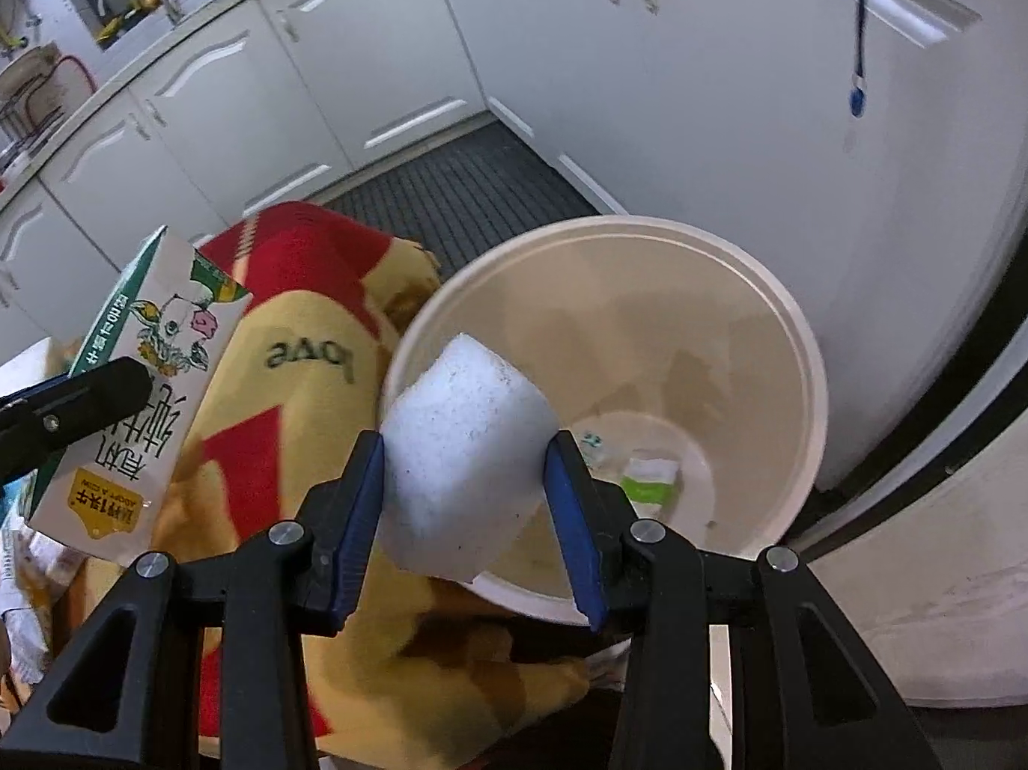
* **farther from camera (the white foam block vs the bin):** the bin
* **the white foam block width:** 4.7 centimetres
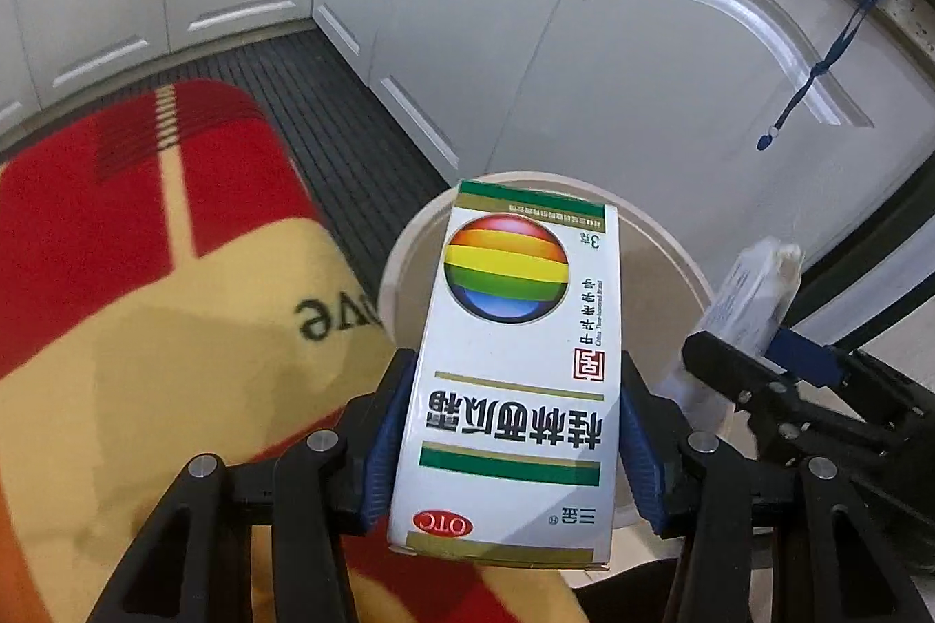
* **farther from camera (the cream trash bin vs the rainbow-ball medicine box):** the cream trash bin
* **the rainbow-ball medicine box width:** 5.0 centimetres
